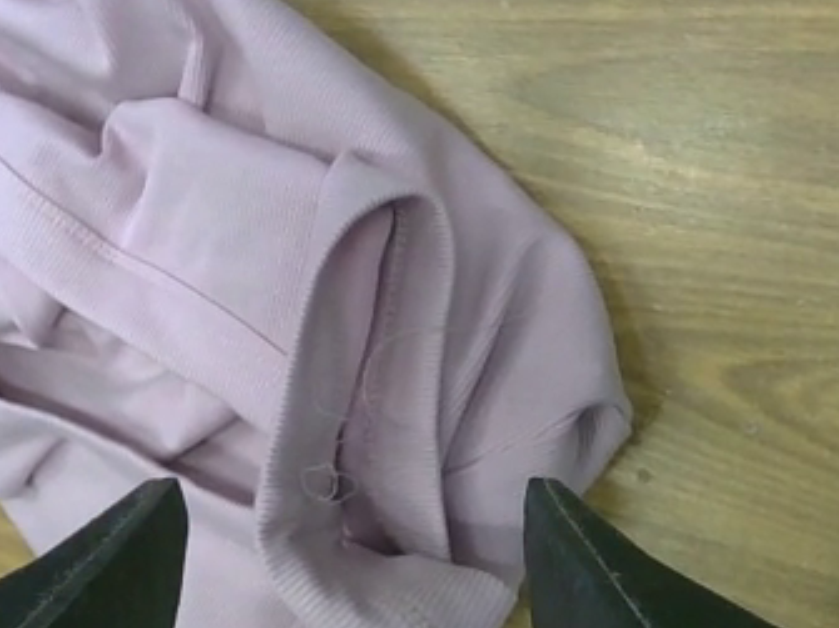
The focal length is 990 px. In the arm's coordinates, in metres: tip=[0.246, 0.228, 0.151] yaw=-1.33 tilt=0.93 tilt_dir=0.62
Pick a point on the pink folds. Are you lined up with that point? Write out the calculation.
Pink folds: at (211, 344)
Going straight down, the gripper lands at: (552, 441)
Gap right in the image ≈ -0.101 m
Gap up in the image ≈ 0.025 m
Image right, in the arm's axes = (cos(yaw), sin(yaw)) = (cos(-1.33), sin(-1.33)) = (0.238, -0.971)
Image up, in the arm's axes = (-sin(yaw), cos(yaw)) = (0.971, 0.238)
Move = gap right · image right + gap up · image up = -0.101 · (0.238, -0.971) + 0.025 · (0.971, 0.238) = (0.000, 0.104) m
New position = tip + move = (0.246, 0.228) + (0.000, 0.104) = (0.246, 0.332) m
Length of the move = √(0.000² + 0.104²) = 0.104 m
Lined up (within 0.02 m)? 0.104 ≥ 0.02, so no
